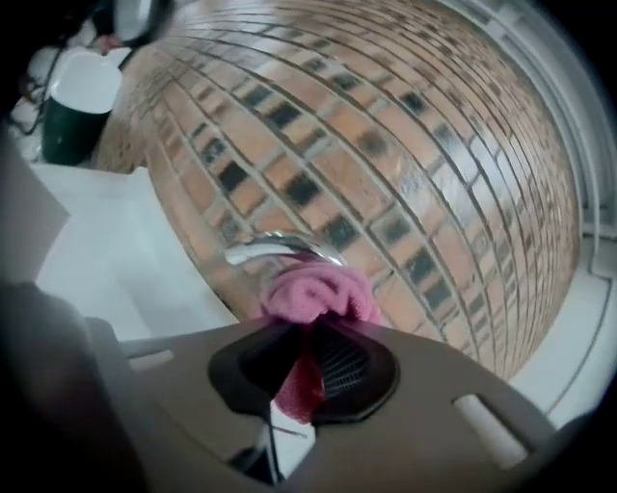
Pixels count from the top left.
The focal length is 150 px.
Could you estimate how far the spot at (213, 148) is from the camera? about 196 mm
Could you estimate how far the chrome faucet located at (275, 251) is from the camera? about 108 mm
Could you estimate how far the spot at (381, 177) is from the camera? about 172 mm
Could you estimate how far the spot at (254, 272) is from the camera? about 215 mm
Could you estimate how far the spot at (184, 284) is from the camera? about 201 mm
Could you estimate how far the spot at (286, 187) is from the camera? about 190 mm
